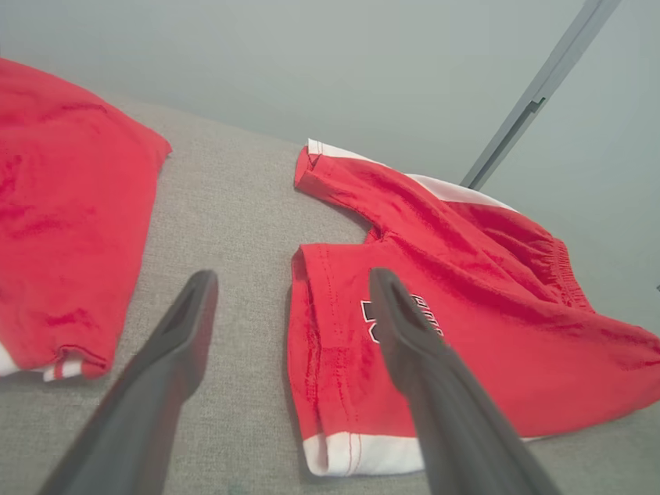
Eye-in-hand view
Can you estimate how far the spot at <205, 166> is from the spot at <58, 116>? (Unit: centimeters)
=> 11.3 cm
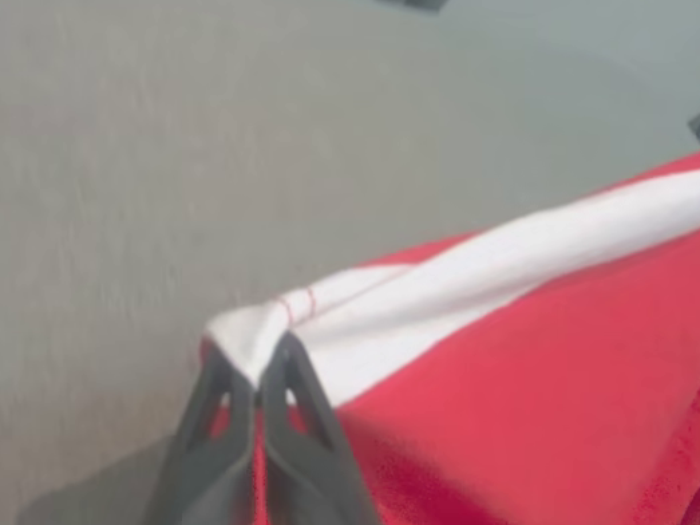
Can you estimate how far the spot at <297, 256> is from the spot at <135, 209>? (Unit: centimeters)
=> 7.6 cm
